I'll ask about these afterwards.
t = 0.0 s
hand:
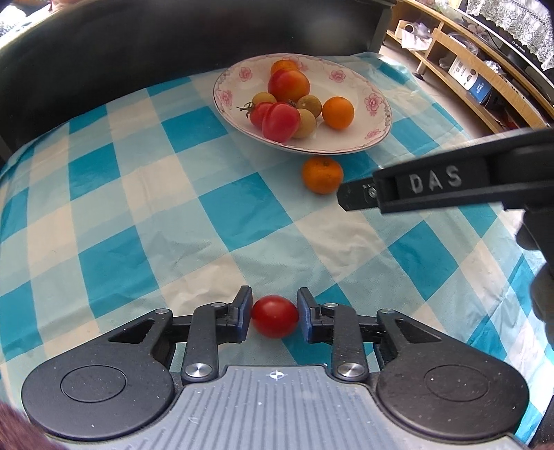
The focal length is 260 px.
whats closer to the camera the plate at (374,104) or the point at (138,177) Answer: The point at (138,177) is closer to the camera.
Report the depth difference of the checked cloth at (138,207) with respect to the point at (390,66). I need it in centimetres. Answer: Approximately -13.8 cm.
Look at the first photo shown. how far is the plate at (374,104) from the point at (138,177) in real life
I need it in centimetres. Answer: The distance is about 24.6 cm.
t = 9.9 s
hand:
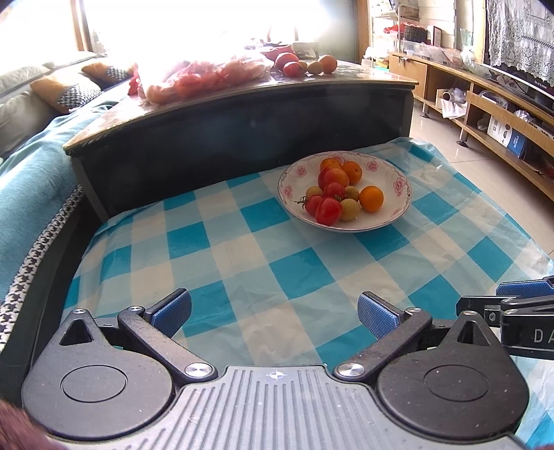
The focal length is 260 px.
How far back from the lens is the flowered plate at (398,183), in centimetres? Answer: Approximately 32.5 cm.
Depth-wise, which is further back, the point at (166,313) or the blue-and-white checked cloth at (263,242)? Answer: The blue-and-white checked cloth at (263,242) lies farther out.
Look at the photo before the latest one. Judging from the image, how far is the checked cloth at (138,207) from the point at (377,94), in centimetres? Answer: 26.1 cm or so.
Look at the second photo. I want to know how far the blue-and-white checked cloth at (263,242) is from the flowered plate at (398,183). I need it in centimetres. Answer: About 20.2 cm, straight-line.
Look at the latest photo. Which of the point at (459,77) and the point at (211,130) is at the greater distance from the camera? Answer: The point at (459,77) is farther.
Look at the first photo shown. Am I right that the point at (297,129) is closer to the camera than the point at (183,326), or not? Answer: no
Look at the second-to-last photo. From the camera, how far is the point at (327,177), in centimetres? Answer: Around 19.4 cm.
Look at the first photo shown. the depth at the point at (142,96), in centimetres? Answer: Somewhere near 24.7 cm.
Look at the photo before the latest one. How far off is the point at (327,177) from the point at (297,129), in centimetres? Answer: Straight line: 4.6 cm.
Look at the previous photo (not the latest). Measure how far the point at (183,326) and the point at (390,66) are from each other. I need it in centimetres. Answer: 43.5 cm
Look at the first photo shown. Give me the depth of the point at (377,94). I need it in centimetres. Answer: That's 23.9 cm.
